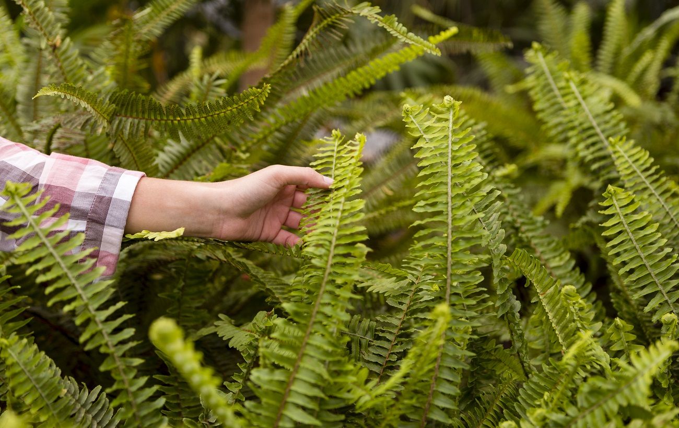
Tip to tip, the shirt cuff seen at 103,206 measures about 129 millimetres.
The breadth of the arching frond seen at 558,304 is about 49 millimetres.
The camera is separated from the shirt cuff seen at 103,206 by 721 millimetres.
